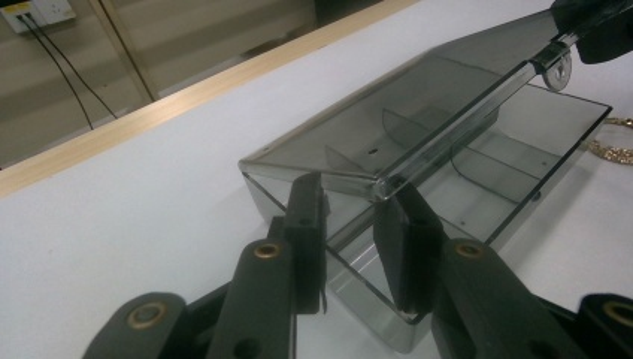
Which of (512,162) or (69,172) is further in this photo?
(69,172)

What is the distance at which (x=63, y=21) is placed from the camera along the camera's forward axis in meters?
1.019

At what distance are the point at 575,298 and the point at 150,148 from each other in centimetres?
32.2

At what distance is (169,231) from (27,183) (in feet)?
0.700

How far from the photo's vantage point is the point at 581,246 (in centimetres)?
17.4

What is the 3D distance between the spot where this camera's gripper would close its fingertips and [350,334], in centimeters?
8.1

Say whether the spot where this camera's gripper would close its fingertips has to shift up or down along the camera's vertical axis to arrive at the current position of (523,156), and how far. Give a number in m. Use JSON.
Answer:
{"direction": "up", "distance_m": 0.024}

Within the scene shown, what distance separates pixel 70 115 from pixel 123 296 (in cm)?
125.5

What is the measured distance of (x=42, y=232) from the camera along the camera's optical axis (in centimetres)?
23.4

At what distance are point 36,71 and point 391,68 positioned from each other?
1.208 meters

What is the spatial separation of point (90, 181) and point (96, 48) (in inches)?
43.97

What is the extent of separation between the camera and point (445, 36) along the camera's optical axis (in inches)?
15.27

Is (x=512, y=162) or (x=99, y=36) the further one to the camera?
(x=99, y=36)

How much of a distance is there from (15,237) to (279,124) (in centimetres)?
21.6

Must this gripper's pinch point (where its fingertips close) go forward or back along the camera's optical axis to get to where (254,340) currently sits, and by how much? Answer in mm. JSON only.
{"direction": "back", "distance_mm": 64}

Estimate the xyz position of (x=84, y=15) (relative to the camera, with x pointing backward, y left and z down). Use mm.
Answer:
(-1048, 759, -535)

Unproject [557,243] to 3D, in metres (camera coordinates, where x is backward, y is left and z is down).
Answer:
(-0.177, -0.132, 0.035)

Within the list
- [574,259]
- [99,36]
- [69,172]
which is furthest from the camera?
[99,36]

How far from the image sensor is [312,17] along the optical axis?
5.581ft

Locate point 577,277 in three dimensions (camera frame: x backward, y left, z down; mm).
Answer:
(-162, -131, 49)

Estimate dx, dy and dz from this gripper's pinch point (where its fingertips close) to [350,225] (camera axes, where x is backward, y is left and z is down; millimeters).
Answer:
(-66, -9, 17)

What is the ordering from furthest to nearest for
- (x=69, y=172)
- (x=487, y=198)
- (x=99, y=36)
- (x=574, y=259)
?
(x=99, y=36) > (x=69, y=172) > (x=487, y=198) > (x=574, y=259)

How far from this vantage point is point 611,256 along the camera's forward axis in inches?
6.61

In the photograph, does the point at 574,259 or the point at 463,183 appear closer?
the point at 574,259

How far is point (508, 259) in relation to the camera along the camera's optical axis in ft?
0.571

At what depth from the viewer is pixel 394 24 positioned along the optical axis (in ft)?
1.443

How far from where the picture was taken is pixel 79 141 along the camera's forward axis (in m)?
0.365
